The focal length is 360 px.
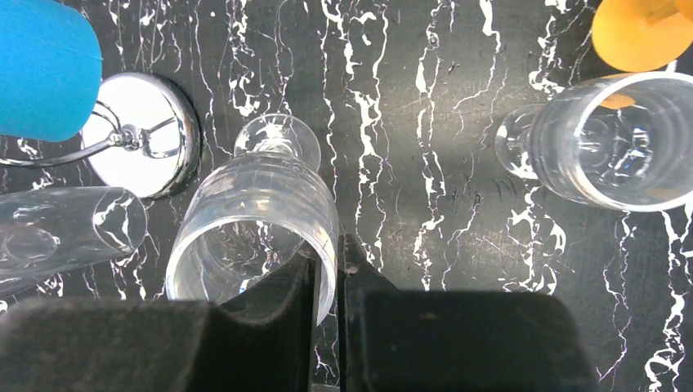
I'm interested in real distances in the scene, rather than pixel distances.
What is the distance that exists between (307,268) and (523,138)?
284mm

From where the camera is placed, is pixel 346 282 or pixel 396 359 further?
pixel 346 282

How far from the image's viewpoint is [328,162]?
1.194ft

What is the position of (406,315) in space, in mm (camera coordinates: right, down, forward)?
(6, 11, 33)

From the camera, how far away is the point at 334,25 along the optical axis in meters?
0.340

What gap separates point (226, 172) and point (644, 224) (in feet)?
1.157

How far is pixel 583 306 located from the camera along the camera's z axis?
331 millimetres

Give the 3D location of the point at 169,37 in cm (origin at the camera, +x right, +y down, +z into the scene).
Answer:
(-19.3, -17.6, 38.1)

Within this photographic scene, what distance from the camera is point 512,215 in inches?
13.08

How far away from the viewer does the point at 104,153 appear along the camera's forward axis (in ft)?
1.311

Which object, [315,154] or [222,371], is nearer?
[222,371]

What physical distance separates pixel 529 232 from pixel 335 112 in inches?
8.60

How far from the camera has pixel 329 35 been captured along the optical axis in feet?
1.123

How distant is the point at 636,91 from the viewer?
15.5 centimetres

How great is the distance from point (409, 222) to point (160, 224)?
295mm

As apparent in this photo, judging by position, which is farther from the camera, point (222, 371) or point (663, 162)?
point (663, 162)

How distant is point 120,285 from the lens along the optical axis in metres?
0.455
